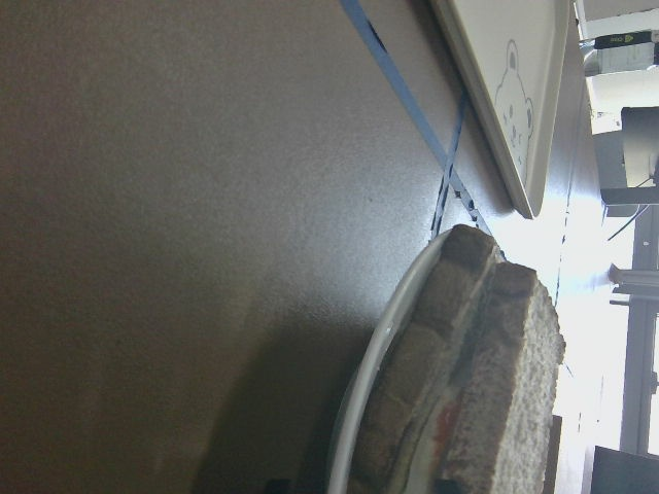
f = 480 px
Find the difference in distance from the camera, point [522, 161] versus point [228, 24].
275mm.
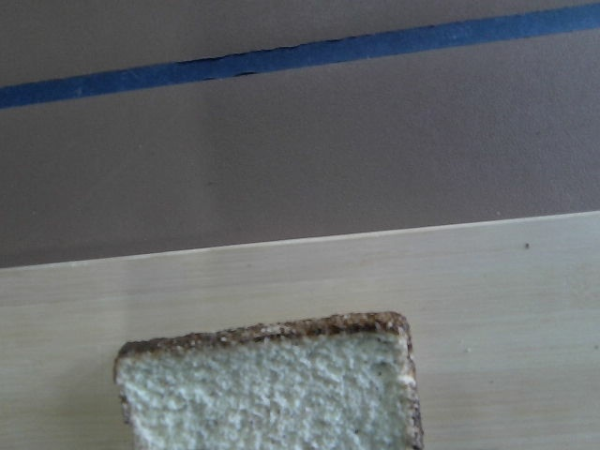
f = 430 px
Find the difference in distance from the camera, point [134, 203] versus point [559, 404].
33mm.
